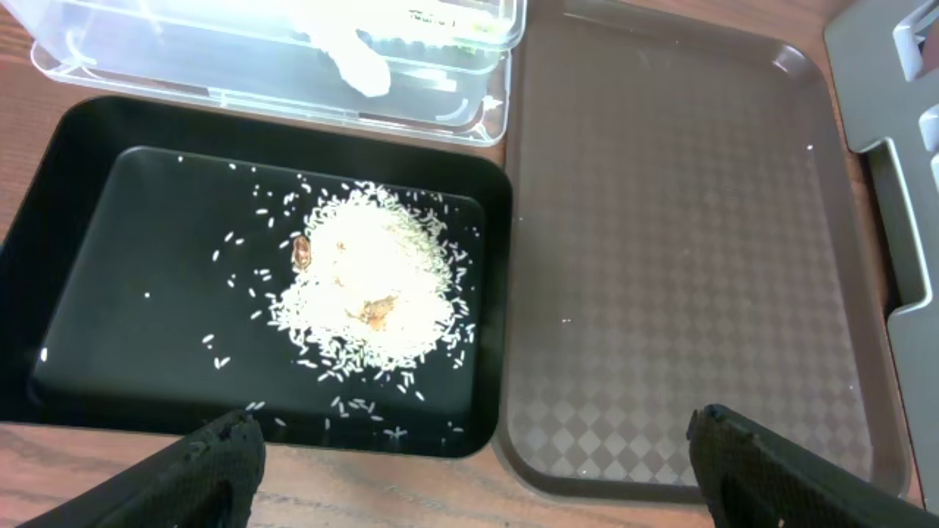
The arm's lateral step to align the jaws with the black tray near x=115, y=291 is 21 cm left.
